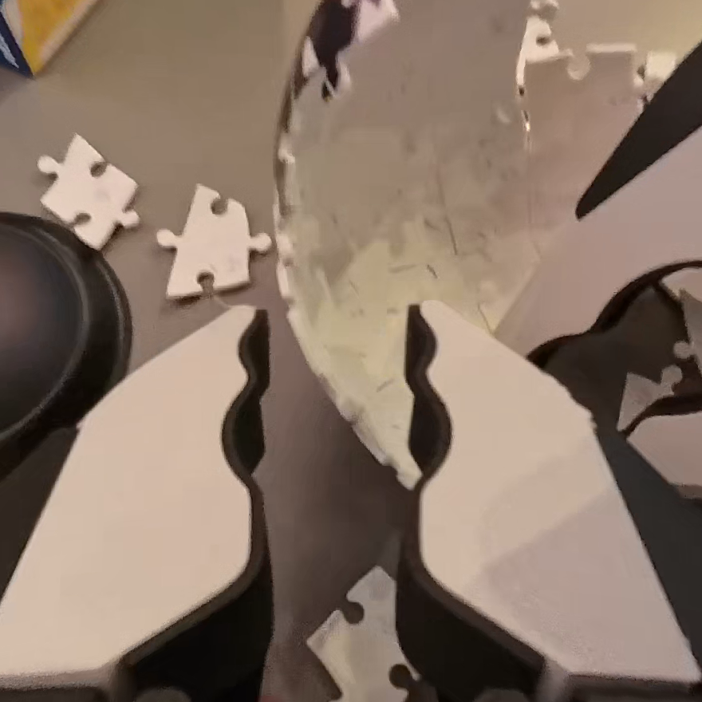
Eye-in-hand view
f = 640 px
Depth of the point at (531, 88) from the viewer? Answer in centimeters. 18.2
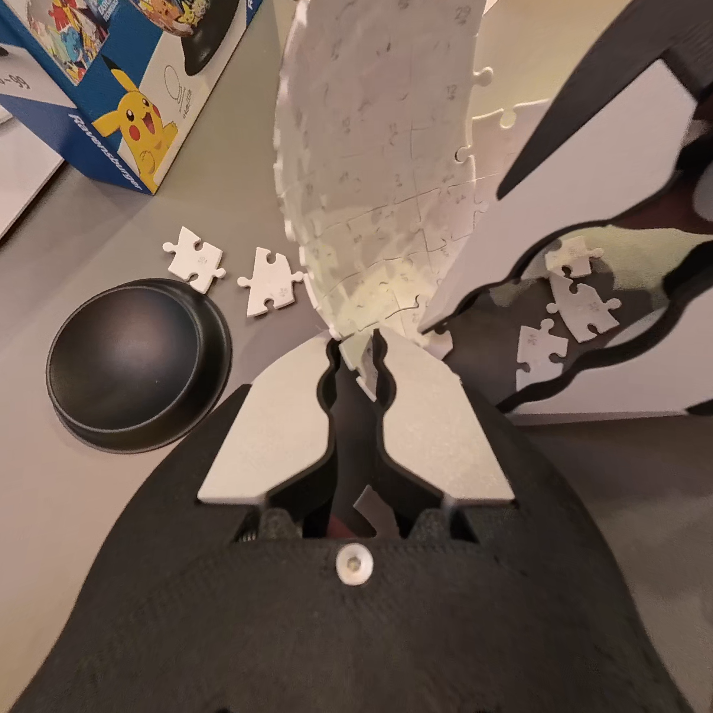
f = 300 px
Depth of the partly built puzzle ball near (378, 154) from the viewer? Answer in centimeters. 12.3
